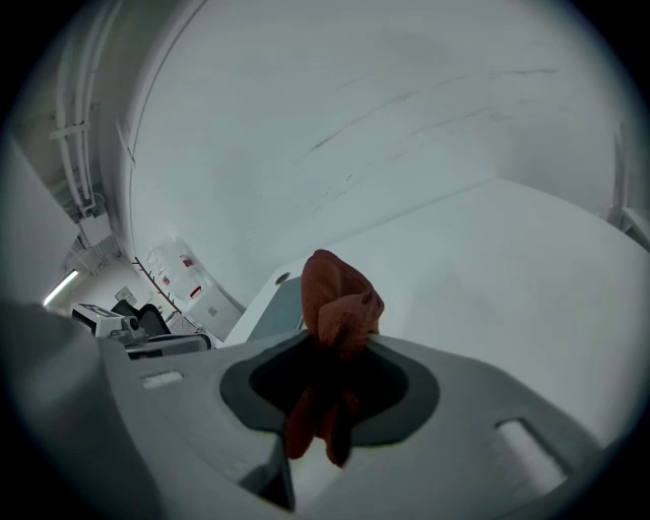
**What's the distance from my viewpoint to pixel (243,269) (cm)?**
85.2 centimeters

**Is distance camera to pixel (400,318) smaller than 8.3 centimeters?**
No

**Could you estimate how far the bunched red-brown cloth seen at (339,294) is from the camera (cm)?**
10.8 centimeters

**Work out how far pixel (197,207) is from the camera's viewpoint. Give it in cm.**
70.6 centimeters

